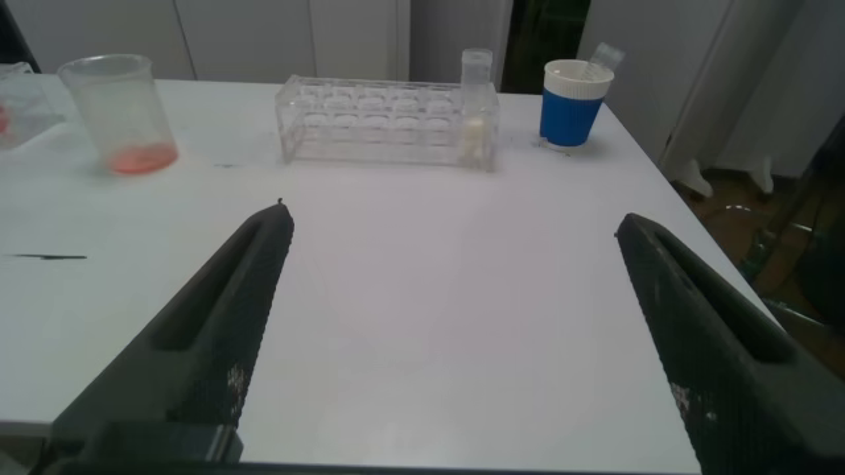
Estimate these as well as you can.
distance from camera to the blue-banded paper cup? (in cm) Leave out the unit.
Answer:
47.4
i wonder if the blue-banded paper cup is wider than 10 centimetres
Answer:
no
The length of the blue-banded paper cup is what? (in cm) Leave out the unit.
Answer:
10.3
